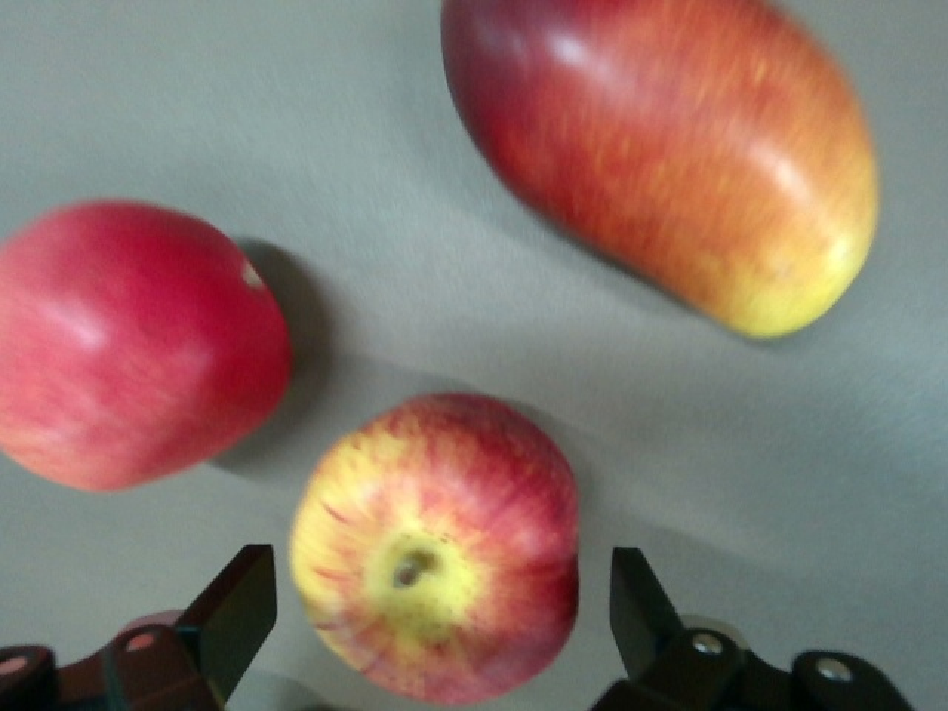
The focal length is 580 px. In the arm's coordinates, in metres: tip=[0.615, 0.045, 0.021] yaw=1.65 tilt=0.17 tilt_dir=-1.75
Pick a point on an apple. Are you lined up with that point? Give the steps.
Apple: pixel (434, 566)
Where the gripper would land: (442, 578)
Offset right in the picture ≈ 0.006 m
Offset up in the picture ≈ 0.019 m
Picture right, in the arm's axes = (cos(yaw), sin(yaw)) = (cos(1.65), sin(1.65)) = (-0.079, 0.997)
Picture up, in the arm's axes = (-sin(yaw), cos(yaw)) = (-0.997, -0.079)
Move = offset right × picture right + offset up × picture up = 0.006 × (-0.079, 0.997) + 0.019 × (-0.997, -0.079) = (-0.019, 0.004) m
Goal = tip + move = (0.615, 0.045) + (-0.019, 0.004) = (0.596, 0.049) m
Length of the move = √((-0.019)² + 0.004²) = 0.019 m
Lined up (within 0.02 m)? 0.019 < 0.02, so yes
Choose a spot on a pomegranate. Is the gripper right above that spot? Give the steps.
Pomegranate: pixel (132, 342)
Where the gripper would land: (442, 578)
Offset right in the picture ≈ -0.063 m
Offset up in the picture ≈ 0.069 m
Picture right, in the arm's axes = (cos(yaw), sin(yaw)) = (cos(1.65), sin(1.65)) = (-0.079, 0.997)
Picture up, in the arm's axes = (-sin(yaw), cos(yaw)) = (-0.997, -0.079)
Move = offset right × picture right + offset up × picture up = -0.063 × (-0.079, 0.997) + 0.069 × (-0.997, -0.079) = (-0.064, -0.068) m
Goal = tip + move = (0.615, 0.045) + (-0.064, -0.068) = (0.551, -0.023) m
Length of the move = √((-0.064)² + (-0.068)²) = 0.093 m
Lined up (within 0.02 m)? 0.093 ≥ 0.02, so no
